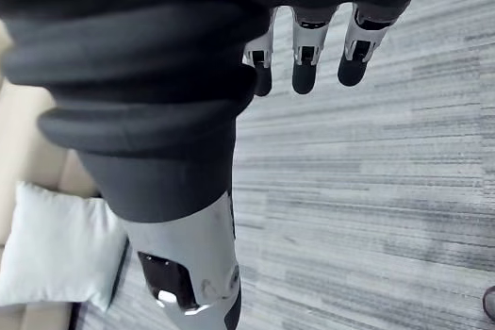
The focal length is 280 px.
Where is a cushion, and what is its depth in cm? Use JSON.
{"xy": [64, 248], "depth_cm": 101.1}
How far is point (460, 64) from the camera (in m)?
0.61
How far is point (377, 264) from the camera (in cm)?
59.7
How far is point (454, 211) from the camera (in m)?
0.55
